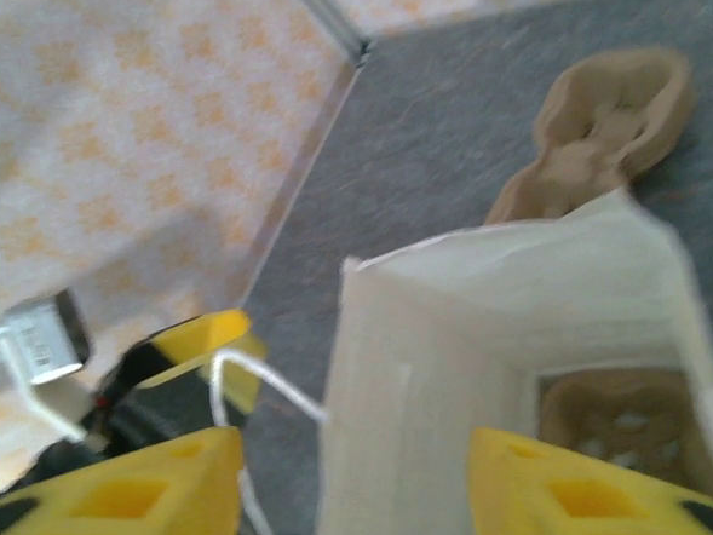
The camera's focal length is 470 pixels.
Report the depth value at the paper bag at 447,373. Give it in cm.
25.9
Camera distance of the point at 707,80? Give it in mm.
414
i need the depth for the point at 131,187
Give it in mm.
659
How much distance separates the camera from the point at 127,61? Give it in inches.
24.6
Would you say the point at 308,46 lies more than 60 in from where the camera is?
No
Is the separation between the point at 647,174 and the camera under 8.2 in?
No
